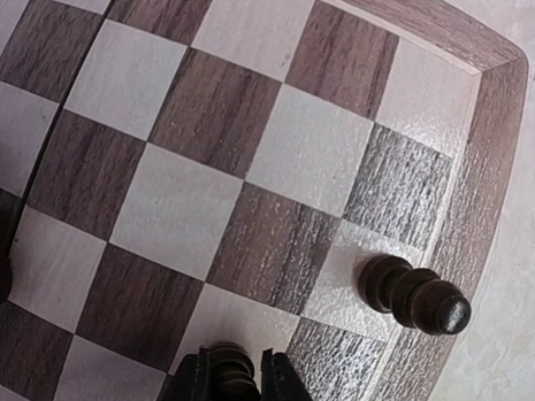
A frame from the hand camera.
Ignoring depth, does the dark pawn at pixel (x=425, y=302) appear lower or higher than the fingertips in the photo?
higher
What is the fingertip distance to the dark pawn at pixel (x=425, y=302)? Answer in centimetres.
4.9 cm
